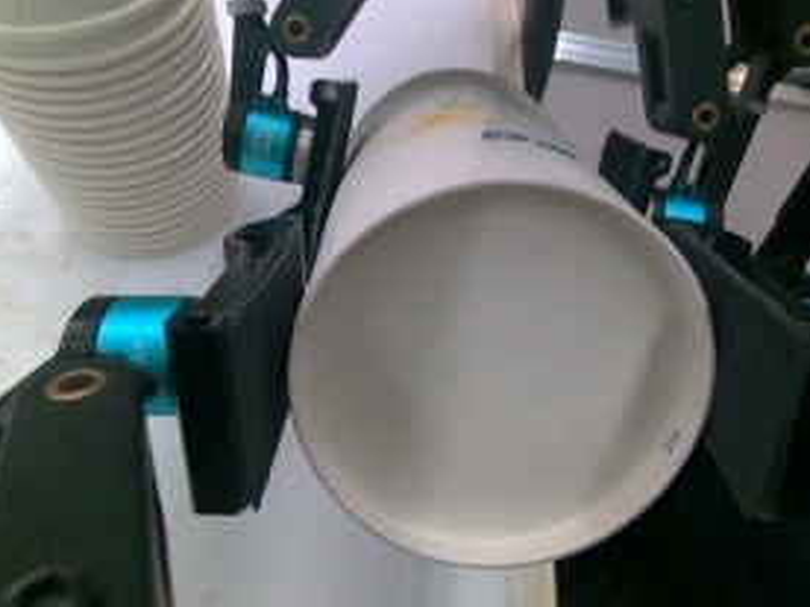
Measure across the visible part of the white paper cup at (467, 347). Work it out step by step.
Real size ≈ 5.3 cm
Edge pixels: (327, 484), (622, 198)
Size in the image = sqrt((622 - 327)^2 + (484 - 198)^2) = 411 px
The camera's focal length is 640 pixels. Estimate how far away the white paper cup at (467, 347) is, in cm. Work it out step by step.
Depth = focal length * real size / size in the image = 640 * 5.3 / 411 = 8.3 cm
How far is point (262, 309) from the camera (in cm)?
8.4
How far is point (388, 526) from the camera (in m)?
0.085
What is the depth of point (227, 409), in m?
0.075
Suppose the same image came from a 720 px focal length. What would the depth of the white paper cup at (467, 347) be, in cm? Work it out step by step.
Depth = focal length * real size / size in the image = 720 * 5.3 / 411 = 9.3 cm
